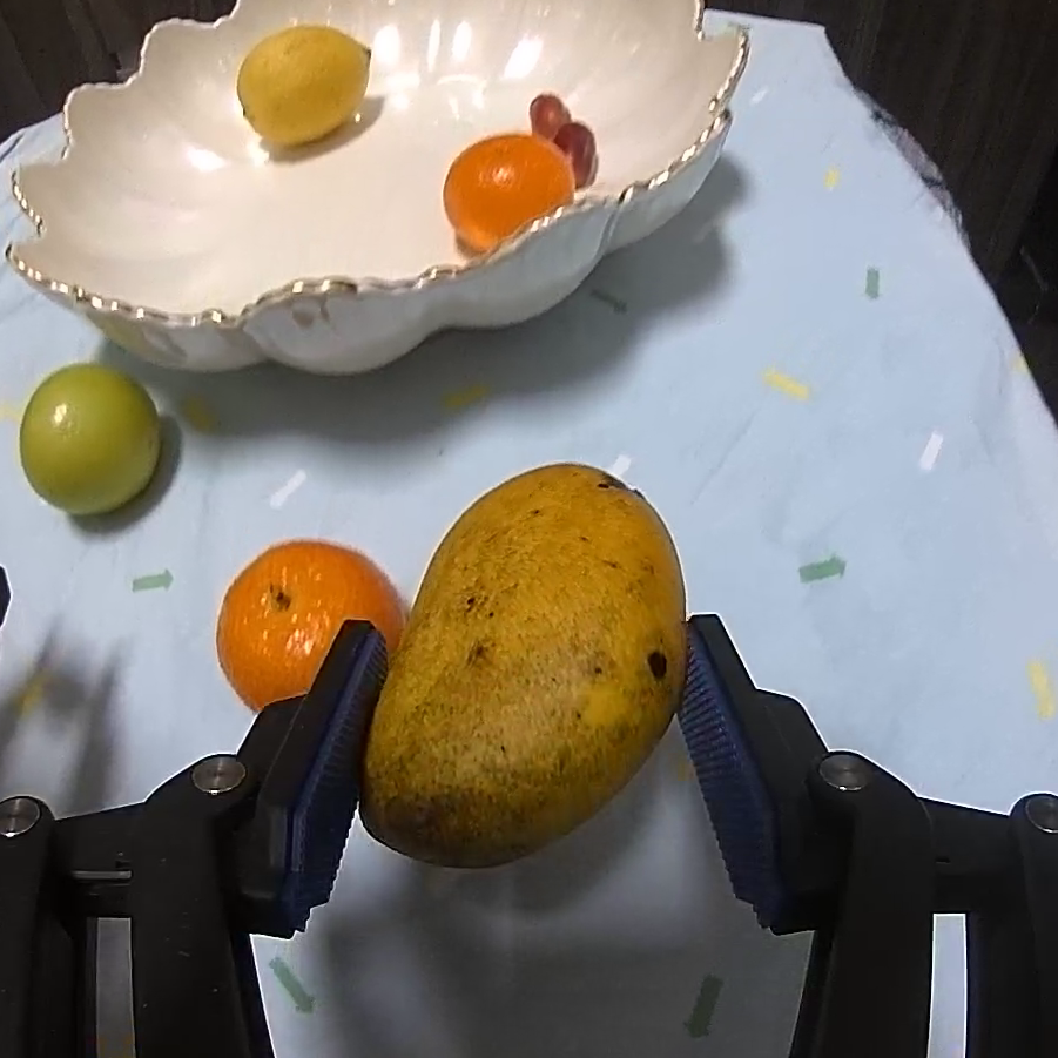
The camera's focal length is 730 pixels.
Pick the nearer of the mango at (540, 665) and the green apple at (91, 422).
The nearer one is the mango.
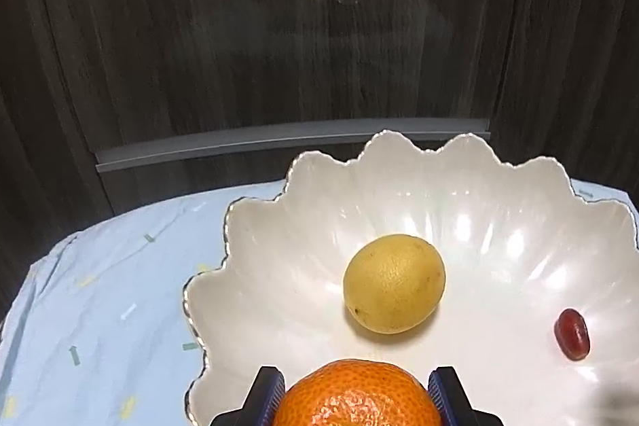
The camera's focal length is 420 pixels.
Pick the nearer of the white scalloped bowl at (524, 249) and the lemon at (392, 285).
The nearer one is the lemon.
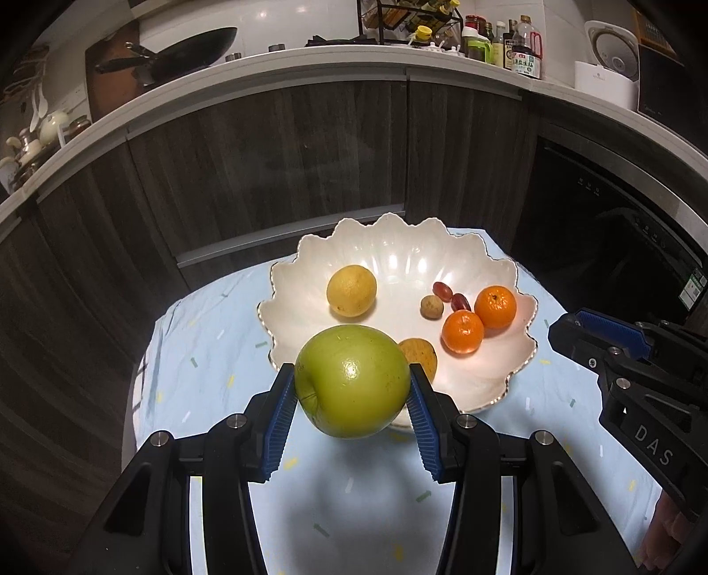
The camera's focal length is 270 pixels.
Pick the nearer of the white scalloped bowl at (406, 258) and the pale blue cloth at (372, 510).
The nearer one is the pale blue cloth.
